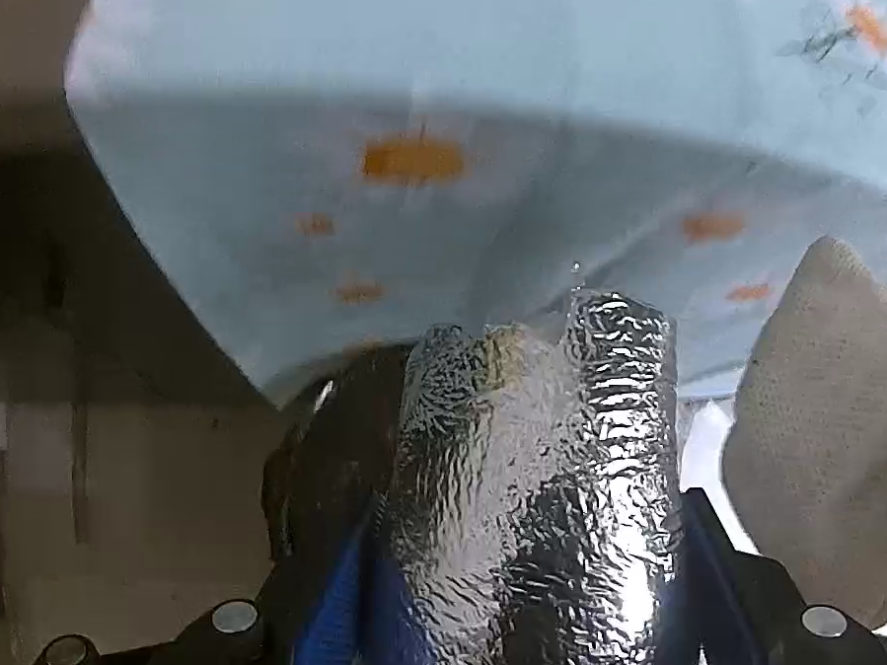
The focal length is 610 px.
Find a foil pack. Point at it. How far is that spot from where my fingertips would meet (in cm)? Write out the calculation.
Where the fingertips would meet: at (534, 509), depth: about 13.1 cm
Foil pack: at (529, 637), depth: about 8.2 cm
Ahead = object depth - fingertip depth = 8.2 - 13.1 = -4.9 cm
Right of the fingertips: about -0.1 cm
Down from the fingertips: about 0.7 cm
Total distance = sqrt(ahead^2 + right^2 + down^2) = sqrt((-4.9)^2 + (-0.1)^2 + 0.7^2) = 5.0 cm
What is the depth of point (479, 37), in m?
0.121
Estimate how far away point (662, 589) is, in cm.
9.0
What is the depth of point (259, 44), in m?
0.104
